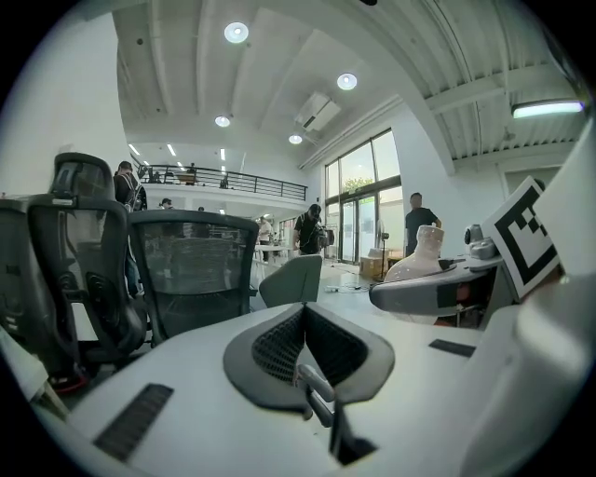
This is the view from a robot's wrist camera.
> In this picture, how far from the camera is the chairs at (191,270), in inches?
17.0 inches
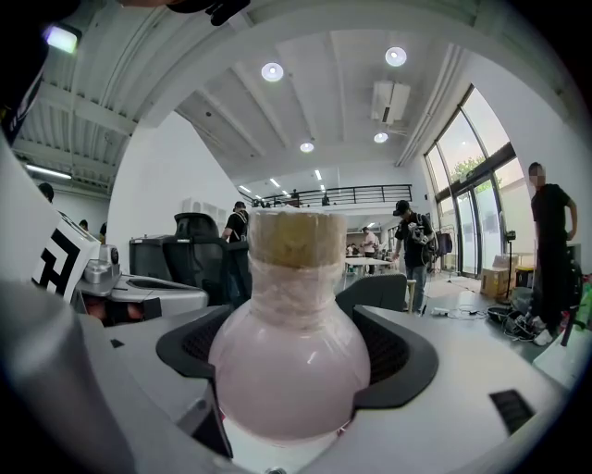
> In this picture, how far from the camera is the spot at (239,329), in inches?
2.8 inches
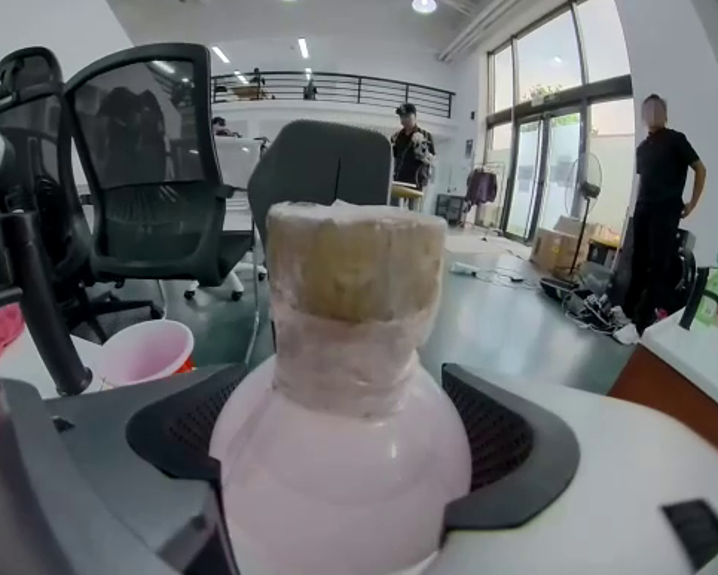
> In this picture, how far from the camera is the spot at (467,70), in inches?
128.6 inches
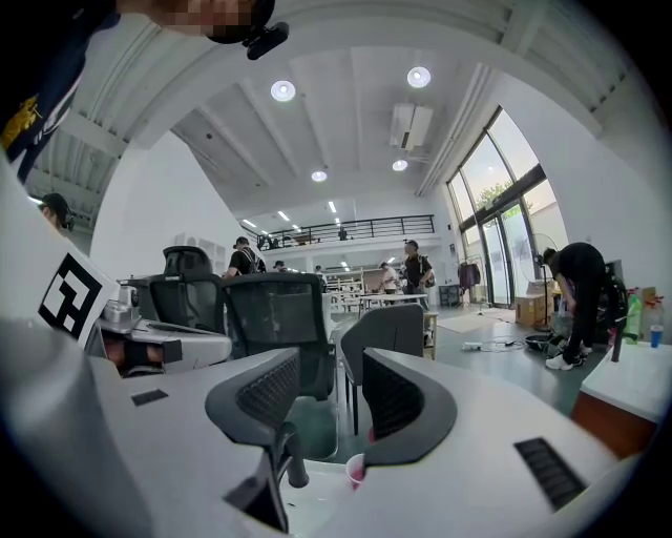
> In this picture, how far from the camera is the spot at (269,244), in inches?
221.1 inches
